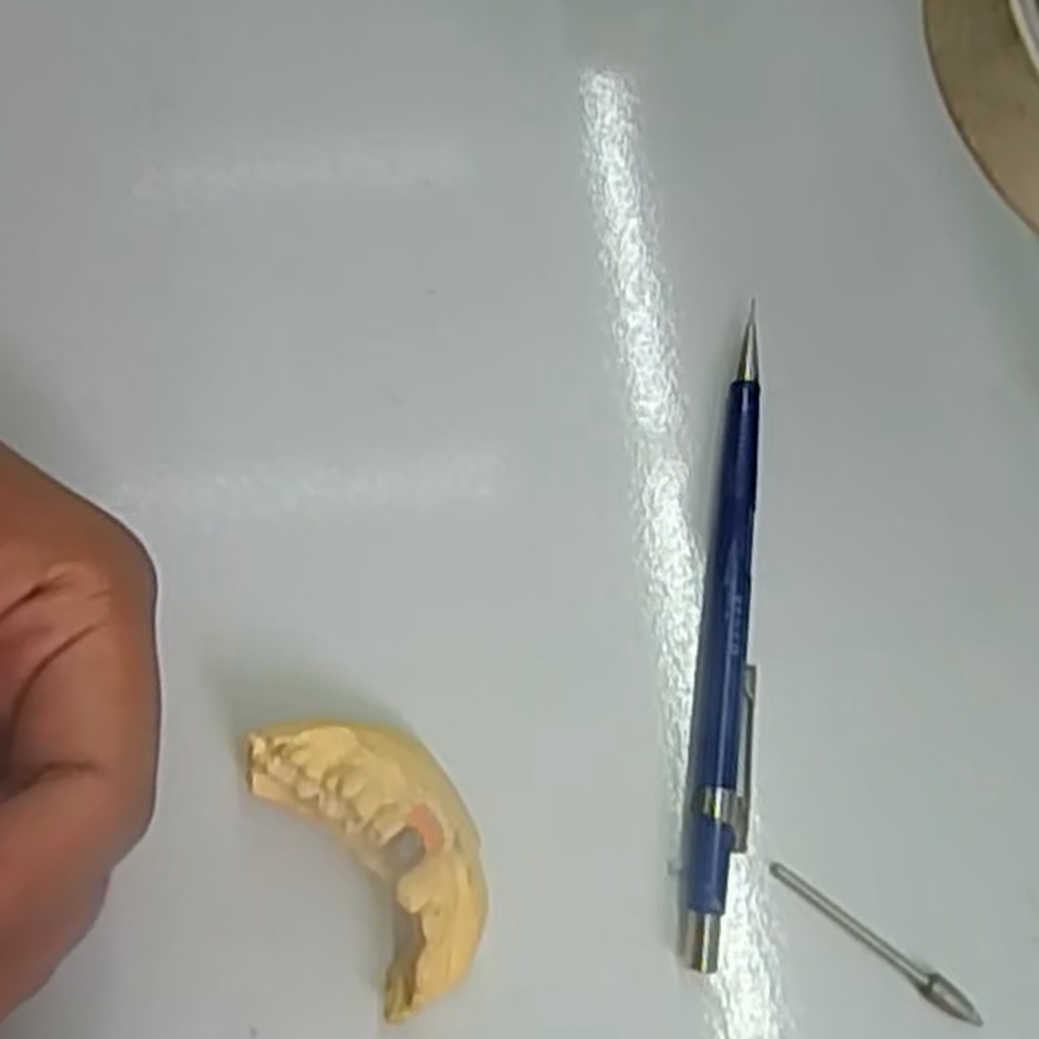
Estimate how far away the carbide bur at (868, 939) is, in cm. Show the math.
Edges: (772, 862), (982, 1024)
Physical span across the line of sight ≈ 5.2 cm
Span in the image = √((982 − 772)² + (1024 − 862)²) = 265 px
Focal length ≈ 1100 px
Distance = focal length × physical span ÷ span in the image = 1100 × 5.2 ÷ 265 = 21.6 cm
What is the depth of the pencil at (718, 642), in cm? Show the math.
Edges: (747, 320), (705, 972)
Physical span across the line of sight ≈ 14.0 cm
Span in the image = √((747 − 705)² + (972 − 320)²) = 653 px
Distance = focal length × physical span ÷ span in the image = 1100 × 14.0 ÷ 653 = 23.6 cm
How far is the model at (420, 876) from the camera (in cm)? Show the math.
Edges: (282, 723), (445, 995)
Physical span across the line of sight ≈ 6.0 cm
Span in the image = √((445 − 282)² + (995 − 723)²) = 317 px
Distance = focal length × physical span ÷ span in the image = 1100 × 6.0 ÷ 317 = 20.8 cm
